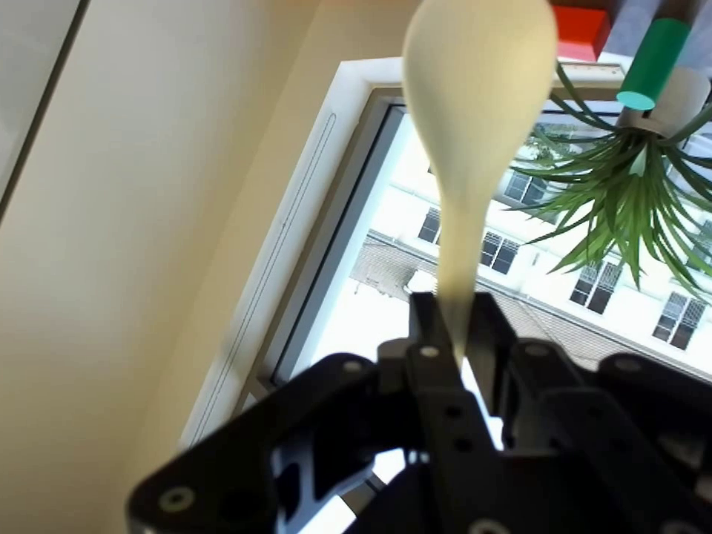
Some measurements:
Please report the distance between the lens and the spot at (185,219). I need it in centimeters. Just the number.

166.3

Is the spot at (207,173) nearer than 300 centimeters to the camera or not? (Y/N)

Y.

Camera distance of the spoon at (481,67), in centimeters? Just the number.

14.8

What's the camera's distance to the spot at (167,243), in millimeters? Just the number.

1657

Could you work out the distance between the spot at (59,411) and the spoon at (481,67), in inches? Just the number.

71.9

